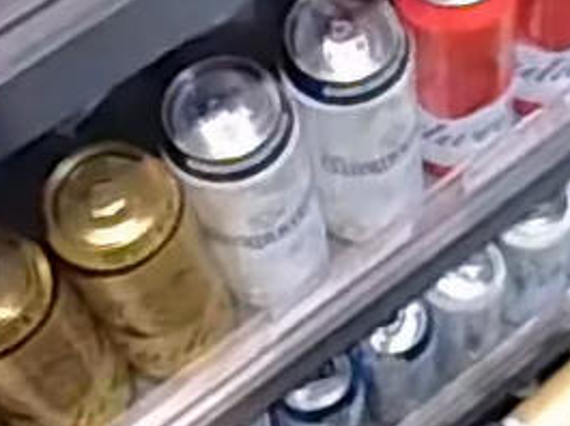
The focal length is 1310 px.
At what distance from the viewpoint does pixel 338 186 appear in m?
0.691

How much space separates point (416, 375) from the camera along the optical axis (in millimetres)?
996

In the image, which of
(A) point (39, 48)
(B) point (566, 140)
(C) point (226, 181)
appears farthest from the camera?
(B) point (566, 140)

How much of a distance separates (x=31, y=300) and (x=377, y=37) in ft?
0.651

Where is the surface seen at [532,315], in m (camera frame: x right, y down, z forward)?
(0.205, 0.085, 1.074)

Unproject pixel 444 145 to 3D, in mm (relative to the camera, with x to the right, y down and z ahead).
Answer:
(88, -38, 720)

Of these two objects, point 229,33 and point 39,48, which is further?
point 229,33

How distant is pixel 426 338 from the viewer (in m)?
0.961

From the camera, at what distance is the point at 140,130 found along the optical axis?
2.117 feet

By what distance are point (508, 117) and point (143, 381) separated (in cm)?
24.9

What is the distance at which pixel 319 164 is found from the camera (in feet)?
2.218

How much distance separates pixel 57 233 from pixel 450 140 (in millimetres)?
233

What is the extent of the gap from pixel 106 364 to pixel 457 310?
0.361 meters

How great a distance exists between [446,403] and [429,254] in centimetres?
31.9

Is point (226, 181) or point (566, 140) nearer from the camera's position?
point (226, 181)

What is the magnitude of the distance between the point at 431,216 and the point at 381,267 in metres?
0.042

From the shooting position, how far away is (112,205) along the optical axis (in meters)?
0.593

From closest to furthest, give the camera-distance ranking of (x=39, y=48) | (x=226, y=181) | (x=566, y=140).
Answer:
(x=39, y=48)
(x=226, y=181)
(x=566, y=140)

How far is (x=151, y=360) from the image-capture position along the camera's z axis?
27.28 inches

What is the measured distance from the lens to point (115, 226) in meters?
0.589

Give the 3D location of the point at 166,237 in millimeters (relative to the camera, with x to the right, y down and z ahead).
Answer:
(-52, 11, 592)

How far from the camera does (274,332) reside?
0.724m
